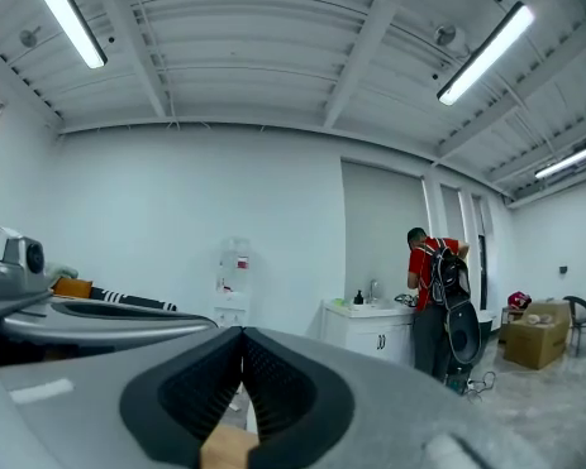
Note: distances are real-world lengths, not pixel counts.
[INFO] est. distance the spot at pixel (x=162, y=143) to the spot at pixel (x=287, y=138): 1.49 meters
[INFO] which nearer the spot at pixel (x=398, y=90) vs the spot at pixel (x=163, y=333): the spot at pixel (x=163, y=333)
[INFO] depth to the spot at pixel (x=162, y=143): 1.74 meters
[INFO] range the spot at pixel (x=163, y=333) to the spot at pixel (x=163, y=283): 1.89 meters
